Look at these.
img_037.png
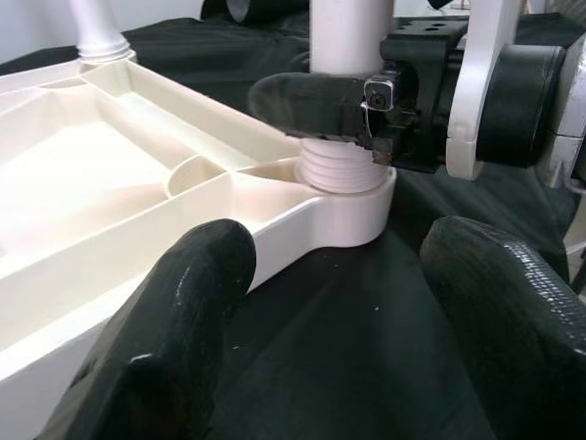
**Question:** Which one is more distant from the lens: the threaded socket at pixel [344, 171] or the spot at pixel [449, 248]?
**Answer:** the threaded socket at pixel [344, 171]

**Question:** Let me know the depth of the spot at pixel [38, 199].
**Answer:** roughly 26.4 centimeters

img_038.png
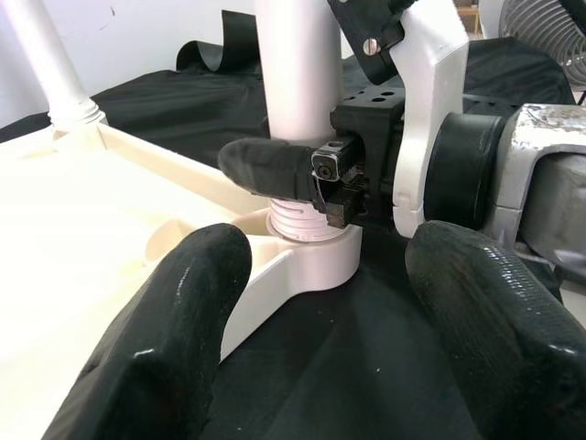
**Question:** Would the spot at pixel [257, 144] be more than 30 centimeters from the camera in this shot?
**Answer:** no

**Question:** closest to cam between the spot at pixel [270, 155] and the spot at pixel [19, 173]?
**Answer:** the spot at pixel [270, 155]

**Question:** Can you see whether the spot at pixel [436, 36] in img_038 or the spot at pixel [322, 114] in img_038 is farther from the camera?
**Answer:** the spot at pixel [322, 114] in img_038

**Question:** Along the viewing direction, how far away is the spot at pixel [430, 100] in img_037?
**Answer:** roughly 14.9 centimeters

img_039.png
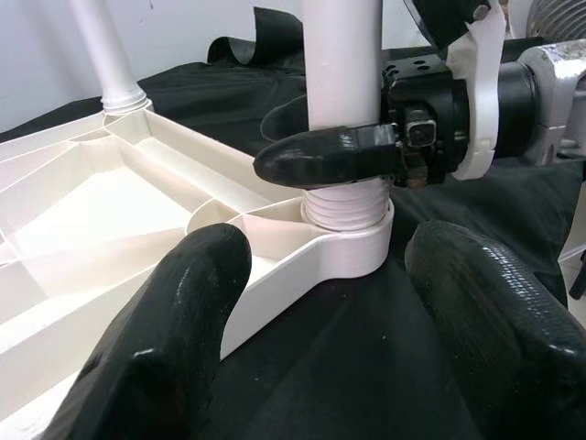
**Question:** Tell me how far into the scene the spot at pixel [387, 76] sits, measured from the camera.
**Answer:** roughly 17.8 centimeters

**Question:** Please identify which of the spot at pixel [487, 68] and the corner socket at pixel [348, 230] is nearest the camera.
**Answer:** the spot at pixel [487, 68]

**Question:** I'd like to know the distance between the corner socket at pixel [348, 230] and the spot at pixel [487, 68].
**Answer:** roughly 10.5 centimeters

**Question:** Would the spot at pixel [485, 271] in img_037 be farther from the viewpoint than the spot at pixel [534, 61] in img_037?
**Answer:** no

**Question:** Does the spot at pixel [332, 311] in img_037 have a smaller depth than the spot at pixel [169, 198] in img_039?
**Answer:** yes

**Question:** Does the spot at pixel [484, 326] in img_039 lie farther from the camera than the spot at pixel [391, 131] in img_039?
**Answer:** no

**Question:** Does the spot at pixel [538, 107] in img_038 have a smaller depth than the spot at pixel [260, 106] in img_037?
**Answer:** yes

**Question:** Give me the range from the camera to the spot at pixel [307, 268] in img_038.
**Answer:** roughly 20.9 centimeters

